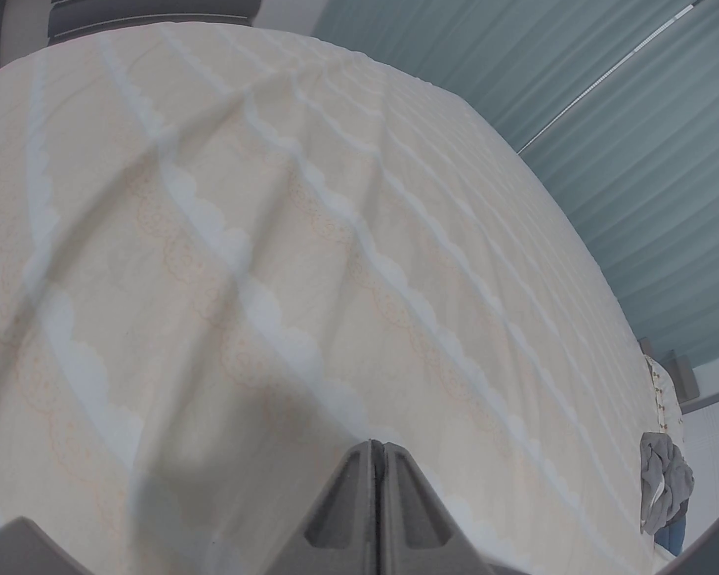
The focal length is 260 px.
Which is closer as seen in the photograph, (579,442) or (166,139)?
(166,139)

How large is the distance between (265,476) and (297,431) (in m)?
0.021

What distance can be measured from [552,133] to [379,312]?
4.862 ft

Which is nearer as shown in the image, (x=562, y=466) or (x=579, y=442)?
(x=562, y=466)

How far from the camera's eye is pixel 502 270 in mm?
237

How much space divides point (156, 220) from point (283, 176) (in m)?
0.077

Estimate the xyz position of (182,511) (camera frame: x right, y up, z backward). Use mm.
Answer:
(-61, -72, -56)

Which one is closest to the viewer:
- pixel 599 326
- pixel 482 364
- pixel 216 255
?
pixel 216 255

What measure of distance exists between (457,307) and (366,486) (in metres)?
0.137

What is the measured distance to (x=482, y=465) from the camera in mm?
117

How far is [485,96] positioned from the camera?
1.096 metres

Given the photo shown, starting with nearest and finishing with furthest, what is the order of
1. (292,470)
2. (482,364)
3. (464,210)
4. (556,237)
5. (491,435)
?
(292,470) → (491,435) → (482,364) → (464,210) → (556,237)

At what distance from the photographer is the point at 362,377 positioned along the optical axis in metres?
0.114

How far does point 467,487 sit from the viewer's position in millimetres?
106

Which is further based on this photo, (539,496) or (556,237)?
(556,237)

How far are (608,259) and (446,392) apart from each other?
155.9cm

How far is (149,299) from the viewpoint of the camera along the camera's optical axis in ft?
0.283

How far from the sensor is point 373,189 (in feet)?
0.618

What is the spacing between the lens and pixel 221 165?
0.441ft

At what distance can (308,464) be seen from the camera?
84 mm

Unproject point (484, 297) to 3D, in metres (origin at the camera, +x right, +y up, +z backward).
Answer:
(0.102, -0.006, -0.196)

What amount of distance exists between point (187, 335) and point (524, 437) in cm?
21.2

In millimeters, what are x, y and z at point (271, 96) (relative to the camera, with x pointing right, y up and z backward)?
(-80, 173, -198)
